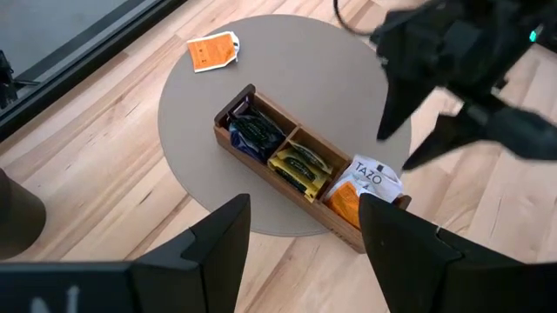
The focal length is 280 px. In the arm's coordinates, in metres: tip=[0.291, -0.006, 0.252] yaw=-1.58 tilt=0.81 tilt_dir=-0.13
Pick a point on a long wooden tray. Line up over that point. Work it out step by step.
Long wooden tray: at (260, 169)
Spot straight below the gripper: (262, 266)
Gap right in the picture ≈ -0.009 m
Gap up in the picture ≈ 0.108 m
Picture right, in the arm's axes = (cos(yaw), sin(yaw)) = (cos(-1.58), sin(-1.58)) = (-0.009, -1.000)
Picture up, in the arm's axes = (-sin(yaw), cos(yaw)) = (1.000, -0.009)
Move = gap right · picture right + gap up · picture up = -0.009 · (-0.009, -1.000) + 0.108 · (1.000, -0.009) = (0.108, 0.008) m
Goal = tip + move = (0.291, -0.006) + (0.108, 0.008) = (0.399, 0.002) m
Distance to move = √(0.108² + 0.008²) = 0.108 m
Lined up before moving (within 0.02 m)? 0.108 ≥ 0.02, so no
